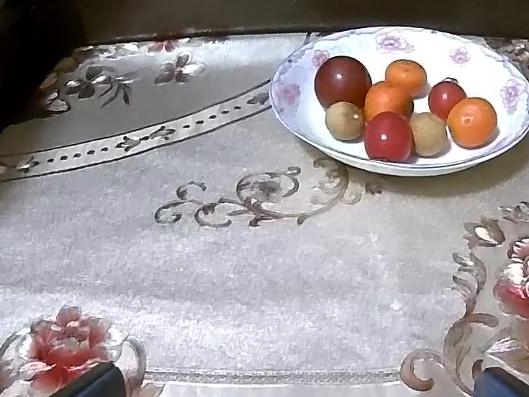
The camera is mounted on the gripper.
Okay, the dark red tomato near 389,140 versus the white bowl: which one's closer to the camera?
The dark red tomato is closest.
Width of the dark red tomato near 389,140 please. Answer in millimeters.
It's about 29 millimetres across.
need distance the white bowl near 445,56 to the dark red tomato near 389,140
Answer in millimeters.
The distance is about 138 millimetres.
